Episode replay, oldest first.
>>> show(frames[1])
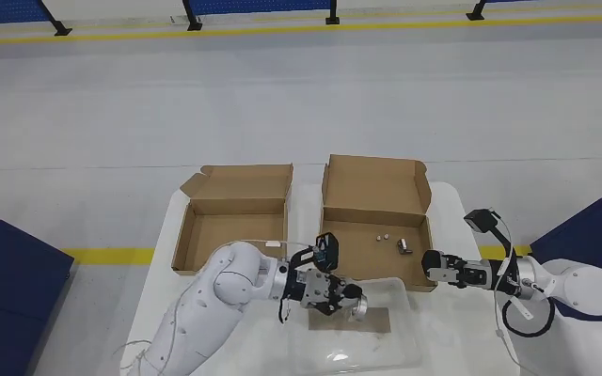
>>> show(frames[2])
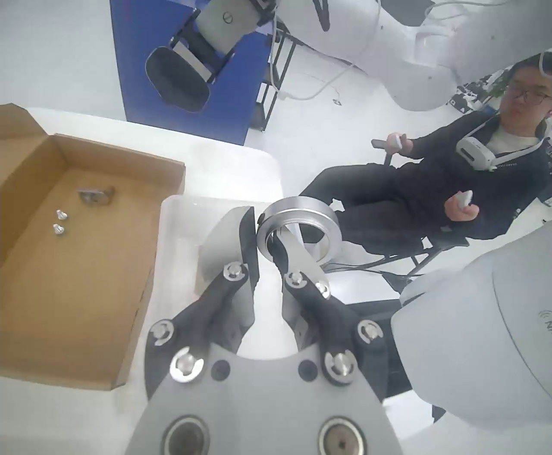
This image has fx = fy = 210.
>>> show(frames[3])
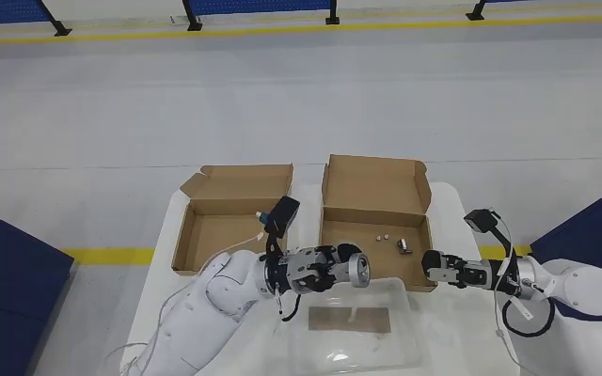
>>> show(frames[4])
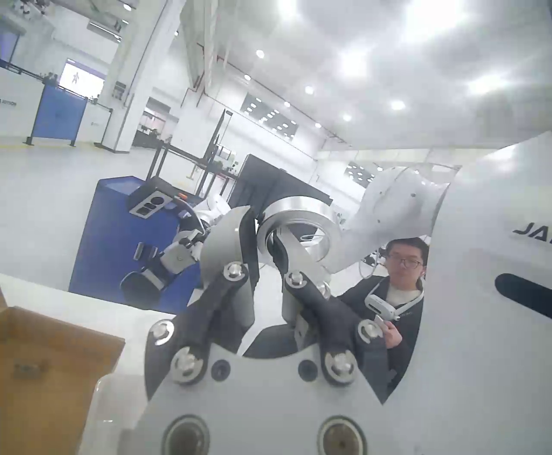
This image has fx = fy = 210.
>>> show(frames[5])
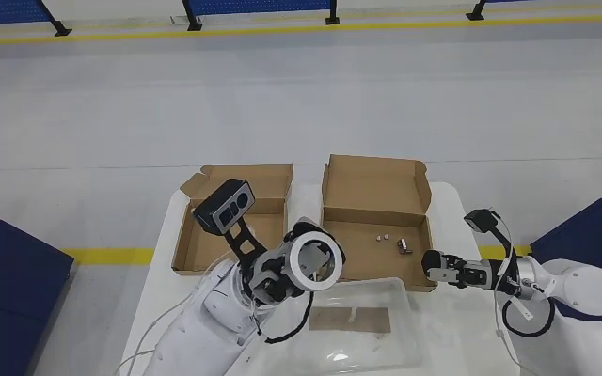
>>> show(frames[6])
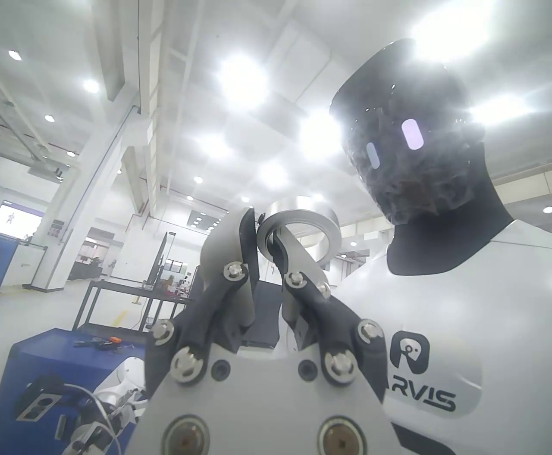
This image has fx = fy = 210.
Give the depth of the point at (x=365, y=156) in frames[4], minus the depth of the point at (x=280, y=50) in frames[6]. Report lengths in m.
3.065 m

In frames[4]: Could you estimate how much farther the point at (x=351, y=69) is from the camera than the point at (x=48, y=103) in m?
0.886 m

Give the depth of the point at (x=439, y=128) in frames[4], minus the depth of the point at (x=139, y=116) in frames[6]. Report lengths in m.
-0.736 m

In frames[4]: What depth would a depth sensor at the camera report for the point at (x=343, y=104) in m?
5.411 m

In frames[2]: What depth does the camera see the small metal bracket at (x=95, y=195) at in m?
0.320 m

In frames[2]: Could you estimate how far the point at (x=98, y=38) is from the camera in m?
1.826 m

